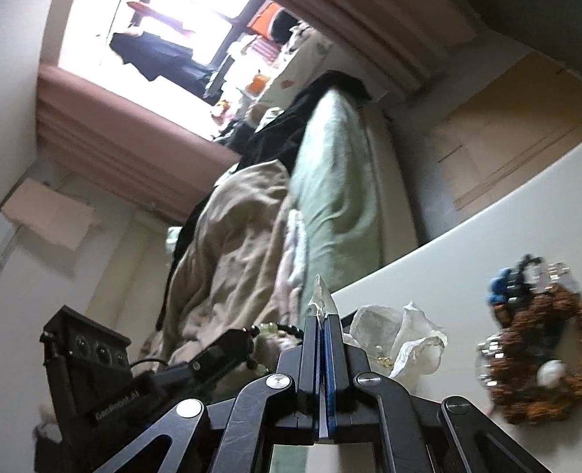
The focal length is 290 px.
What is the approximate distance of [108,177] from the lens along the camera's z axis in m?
2.053

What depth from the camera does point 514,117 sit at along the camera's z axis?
683 millimetres

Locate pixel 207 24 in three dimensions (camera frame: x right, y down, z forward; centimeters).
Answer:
(-79.5, -190.7, 197.8)

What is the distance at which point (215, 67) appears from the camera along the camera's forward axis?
1977 mm

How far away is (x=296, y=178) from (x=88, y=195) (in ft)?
7.602

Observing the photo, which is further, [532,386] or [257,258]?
[257,258]

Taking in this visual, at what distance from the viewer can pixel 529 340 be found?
5.16 inches

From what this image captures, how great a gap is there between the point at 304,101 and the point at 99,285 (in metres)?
2.005

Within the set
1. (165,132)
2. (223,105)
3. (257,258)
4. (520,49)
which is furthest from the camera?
(223,105)

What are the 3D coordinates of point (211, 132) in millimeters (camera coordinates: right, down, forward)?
(-703, -913, 2330)

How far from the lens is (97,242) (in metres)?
2.031

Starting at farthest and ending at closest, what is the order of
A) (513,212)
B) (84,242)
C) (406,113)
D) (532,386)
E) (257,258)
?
1. (84,242)
2. (406,113)
3. (257,258)
4. (513,212)
5. (532,386)

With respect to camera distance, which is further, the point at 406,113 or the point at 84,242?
the point at 84,242

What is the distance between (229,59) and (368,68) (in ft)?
2.751

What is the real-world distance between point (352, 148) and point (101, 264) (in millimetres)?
2157

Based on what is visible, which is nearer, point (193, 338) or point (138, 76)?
point (193, 338)

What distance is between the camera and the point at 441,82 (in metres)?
1.132

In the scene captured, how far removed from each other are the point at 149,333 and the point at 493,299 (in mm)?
2213

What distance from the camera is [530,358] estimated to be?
0.418 feet

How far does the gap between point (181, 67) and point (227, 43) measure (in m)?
0.647

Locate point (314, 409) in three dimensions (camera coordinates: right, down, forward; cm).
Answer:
(0.6, 4.7, 6.8)

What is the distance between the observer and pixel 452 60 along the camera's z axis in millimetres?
1107

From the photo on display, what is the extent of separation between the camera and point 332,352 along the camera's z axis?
87 mm
